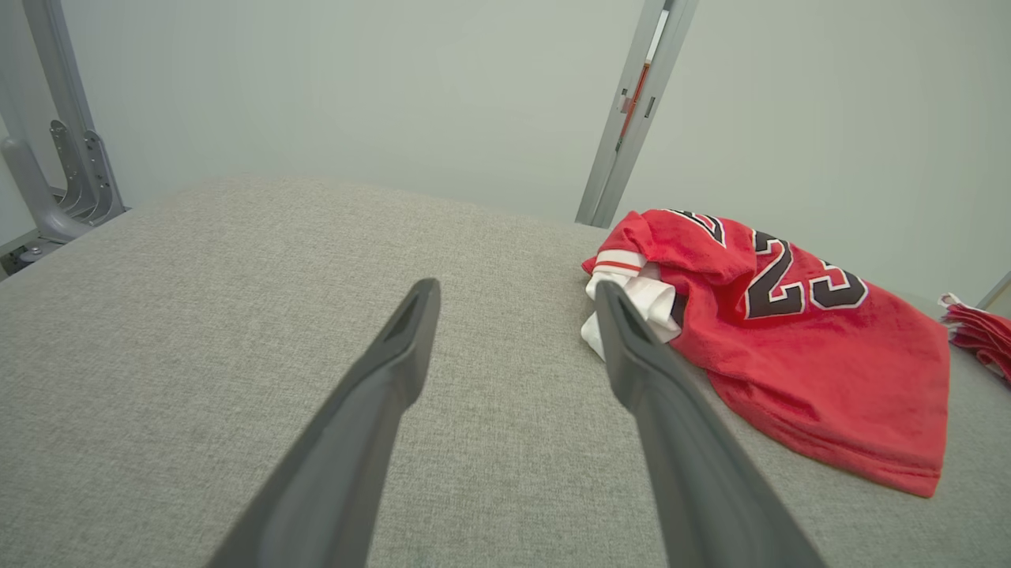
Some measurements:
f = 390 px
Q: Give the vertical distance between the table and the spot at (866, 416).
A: 1.9 cm.
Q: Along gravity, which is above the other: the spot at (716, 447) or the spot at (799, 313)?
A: The spot at (716, 447).
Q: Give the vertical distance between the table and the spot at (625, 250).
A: 5.9 cm.
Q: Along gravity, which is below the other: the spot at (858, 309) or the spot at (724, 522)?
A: The spot at (858, 309).
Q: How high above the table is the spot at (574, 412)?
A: 0.0 cm.
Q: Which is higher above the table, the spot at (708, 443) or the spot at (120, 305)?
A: The spot at (708, 443).
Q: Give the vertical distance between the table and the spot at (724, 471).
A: 14.2 cm.
